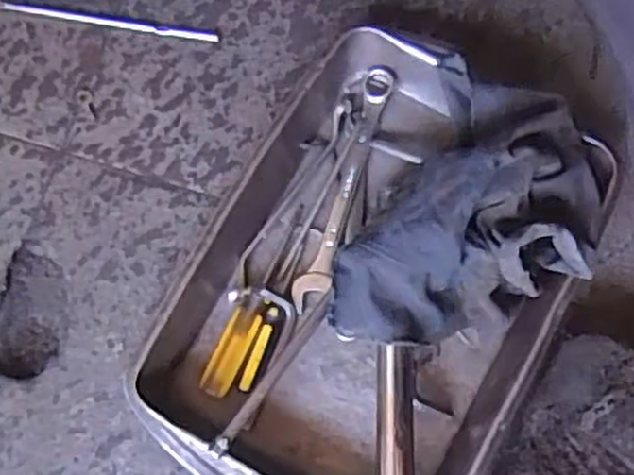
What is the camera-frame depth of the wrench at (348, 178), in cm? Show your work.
Opposite edges: (383, 66), (298, 320)
True span across the view ~ 20.8 cm
Span in the image = sqrt((383 - 298)**2 + (320 - 66)**2) = 268 px
Focal length ~ 740 px
Distance = focal length * true span / span in the image = 740 * 20.8 / 268 = 57.4 cm
